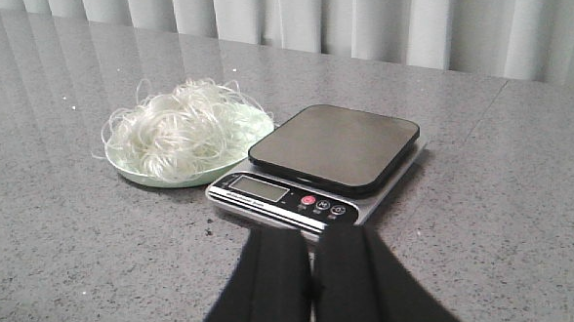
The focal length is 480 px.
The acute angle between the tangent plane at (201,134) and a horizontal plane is 46°.
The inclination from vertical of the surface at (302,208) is 88°.
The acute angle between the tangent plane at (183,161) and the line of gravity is 22°.
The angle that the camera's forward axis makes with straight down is 61°.
